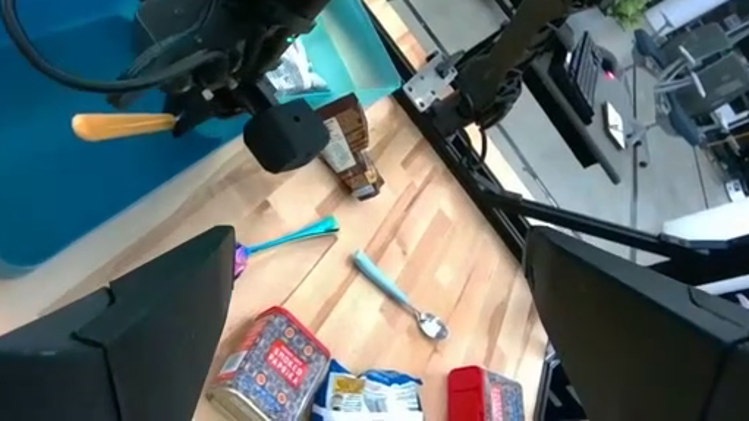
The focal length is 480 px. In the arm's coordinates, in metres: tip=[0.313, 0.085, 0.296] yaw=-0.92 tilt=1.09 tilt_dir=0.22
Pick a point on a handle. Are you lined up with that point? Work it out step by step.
Handle: pixel (126, 125)
Going straight down, the gripper lands at: (63, 395)
Offset right in the image: about -0.027 m, after correcting for the viewing angle (in raw pixels, the point is right of the landing spot)
Offset up in the image: about 0.153 m
Image right, in the arm's axes = (cos(yaw), sin(yaw)) = (cos(-0.92), sin(-0.92)) = (0.606, -0.796)
Image up, in the arm's axes = (-sin(yaw), cos(yaw)) = (0.796, 0.606)
Move = offset right * image right + offset up * image up = -0.027 * (0.606, -0.796) + 0.153 * (0.796, 0.606) = (0.105, 0.114) m
Goal = tip + move = (0.313, 0.085) + (0.105, 0.114) = (0.418, 0.199) m
Length of the move = sqrt(0.105^2 + 0.114^2) = 0.155 m
Lined up (within 0.02 m)? 0.155 >= 0.02, so no
